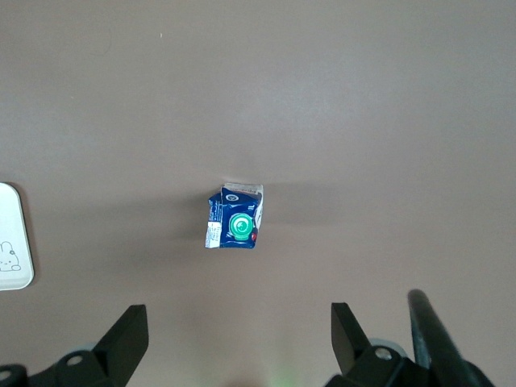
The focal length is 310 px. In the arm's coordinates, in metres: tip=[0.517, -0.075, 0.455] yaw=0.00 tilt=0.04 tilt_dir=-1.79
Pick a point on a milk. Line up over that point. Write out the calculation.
Milk: at (235, 218)
Going straight down, the gripper lands at: (251, 207)
Gap right in the picture ≈ -0.022 m
Gap up in the picture ≈ -0.012 m
Picture right, in the arm's axes = (cos(yaw), sin(yaw)) = (cos(0.00), sin(0.00)) = (1.000, 0.000)
Picture up, in the arm's axes = (-sin(yaw), cos(yaw)) = (0.000, 1.000)
Move = gap right × picture right + gap up × picture up = -0.022 × (1.000, 0.000) + (-0.012) × (0.000, 1.000) = (-0.022, -0.012) m
New position = tip + move = (0.517, -0.075) + (-0.022, -0.012) = (0.495, -0.087) m
Distance to move = √((-0.022)² + (-0.012)²) = 0.025 m
Lined up before moving (within 0.02 m)? 0.025 ≥ 0.02, so no
